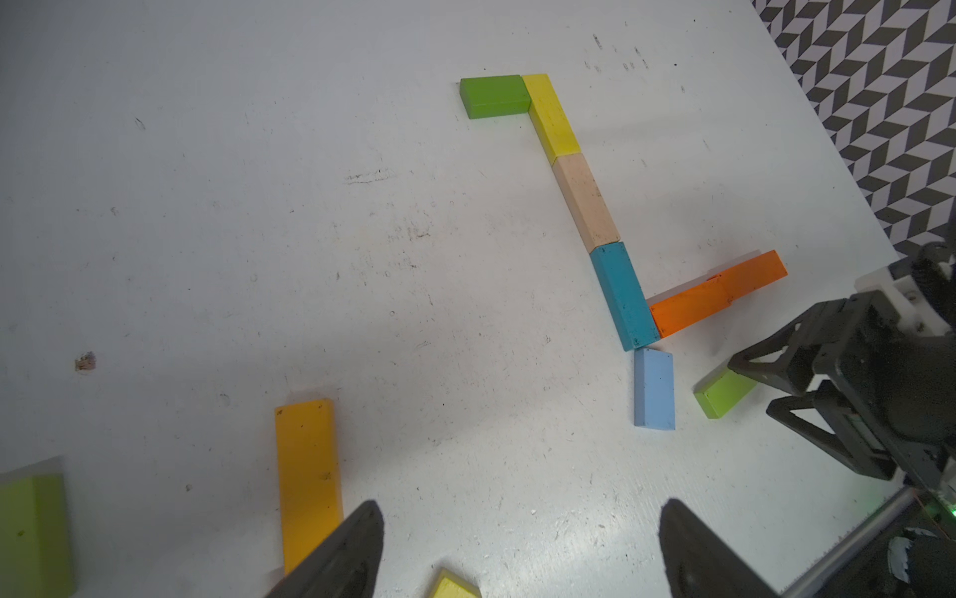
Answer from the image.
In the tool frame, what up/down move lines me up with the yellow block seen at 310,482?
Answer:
The up/down move of the end effector in its own frame that lines it up with the yellow block seen at 310,482 is 8.4 cm down.
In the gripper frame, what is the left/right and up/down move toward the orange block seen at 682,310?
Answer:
To line the gripper up with the orange block seen at 682,310 in its own frame, it should move 16.2 cm to the right and 4.4 cm down.
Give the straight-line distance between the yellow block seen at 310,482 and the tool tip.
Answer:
My estimate: 16.1 cm.
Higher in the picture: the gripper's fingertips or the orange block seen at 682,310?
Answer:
In the picture, the orange block seen at 682,310 appears higher than the gripper's fingertips.
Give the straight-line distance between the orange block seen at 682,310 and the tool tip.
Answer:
My estimate: 27.3 cm.
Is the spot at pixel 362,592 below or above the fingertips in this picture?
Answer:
The spot at pixel 362,592 appears below the fingertips in the picture.
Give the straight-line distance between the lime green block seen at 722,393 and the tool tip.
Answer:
My estimate: 27.3 cm.
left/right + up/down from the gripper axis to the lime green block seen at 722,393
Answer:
Go 18.9 cm to the right and 9.8 cm down.
